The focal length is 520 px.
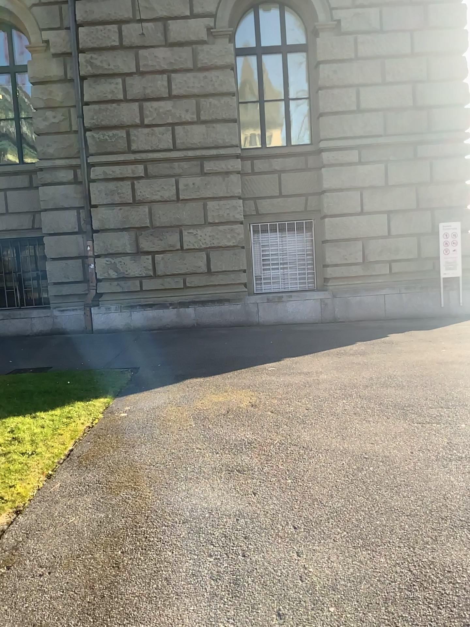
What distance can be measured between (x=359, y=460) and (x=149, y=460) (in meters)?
1.48

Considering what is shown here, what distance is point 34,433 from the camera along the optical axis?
4355 millimetres

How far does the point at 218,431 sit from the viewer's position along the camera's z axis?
4320 mm

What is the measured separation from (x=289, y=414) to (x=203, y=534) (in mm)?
2097

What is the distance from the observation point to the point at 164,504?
3.04 metres

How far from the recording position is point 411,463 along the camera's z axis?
345 cm

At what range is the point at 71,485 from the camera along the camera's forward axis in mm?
3363

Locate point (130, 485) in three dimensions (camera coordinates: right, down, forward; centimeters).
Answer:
(-67, 114, 333)

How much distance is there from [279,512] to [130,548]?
826 mm

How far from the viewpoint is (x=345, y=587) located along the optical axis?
7.34 feet

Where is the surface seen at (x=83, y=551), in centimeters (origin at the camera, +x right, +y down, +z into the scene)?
(-76, 123, 261)

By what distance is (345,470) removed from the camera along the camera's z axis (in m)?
3.39

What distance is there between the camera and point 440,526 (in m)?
2.67

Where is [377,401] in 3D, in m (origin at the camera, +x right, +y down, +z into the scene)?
(1.33, 0.89, 4.84)

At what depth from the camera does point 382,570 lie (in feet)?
7.68
